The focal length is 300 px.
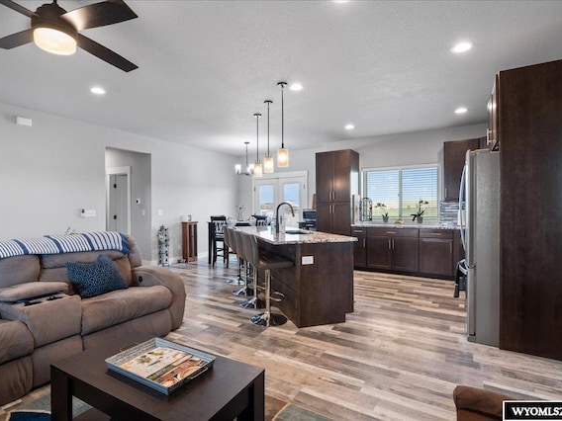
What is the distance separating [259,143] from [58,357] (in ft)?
19.2

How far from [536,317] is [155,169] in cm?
661

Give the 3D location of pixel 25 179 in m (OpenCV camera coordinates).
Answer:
(-3.90, -0.47, 4.61)

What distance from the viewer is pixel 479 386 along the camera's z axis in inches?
81.9

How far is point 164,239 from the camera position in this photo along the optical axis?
6.62m

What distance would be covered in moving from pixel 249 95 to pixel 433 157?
3.92 metres

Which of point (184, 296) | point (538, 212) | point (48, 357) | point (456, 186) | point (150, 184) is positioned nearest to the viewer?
point (48, 357)

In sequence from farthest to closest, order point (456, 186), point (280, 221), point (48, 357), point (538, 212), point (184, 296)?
point (456, 186) → point (280, 221) → point (184, 296) → point (538, 212) → point (48, 357)

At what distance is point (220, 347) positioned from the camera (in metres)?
2.68

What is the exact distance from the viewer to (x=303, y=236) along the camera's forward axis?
11.3ft

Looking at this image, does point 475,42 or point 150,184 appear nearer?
point 475,42

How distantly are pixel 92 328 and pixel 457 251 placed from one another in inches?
203

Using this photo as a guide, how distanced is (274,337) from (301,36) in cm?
276

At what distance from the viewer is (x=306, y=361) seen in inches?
95.7

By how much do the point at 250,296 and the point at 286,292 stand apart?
86 centimetres

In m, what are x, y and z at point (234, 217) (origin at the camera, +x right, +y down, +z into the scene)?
(-1.38, 0.22, 9.09)

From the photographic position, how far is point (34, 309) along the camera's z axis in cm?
207

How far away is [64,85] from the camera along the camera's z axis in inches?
147

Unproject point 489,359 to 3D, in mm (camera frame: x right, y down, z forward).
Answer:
(1685, 1206, 2479)

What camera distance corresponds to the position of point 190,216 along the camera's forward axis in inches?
291

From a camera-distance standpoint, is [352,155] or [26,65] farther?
[352,155]

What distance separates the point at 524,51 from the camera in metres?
3.05

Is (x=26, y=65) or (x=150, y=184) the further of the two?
(x=150, y=184)
